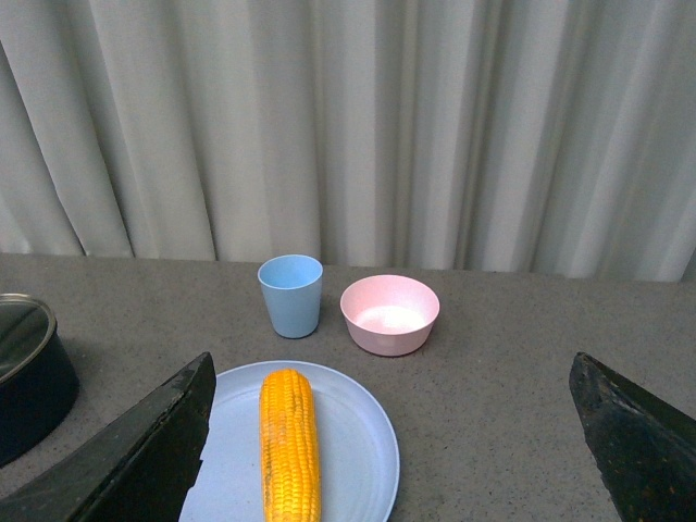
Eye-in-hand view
If the corn were slid left in the camera's view with the gripper held still, would the two get closer? -> no
Suppose the picture were reflected as in a mirror. Where would the corn sit relative to the gripper, left or right? -> right
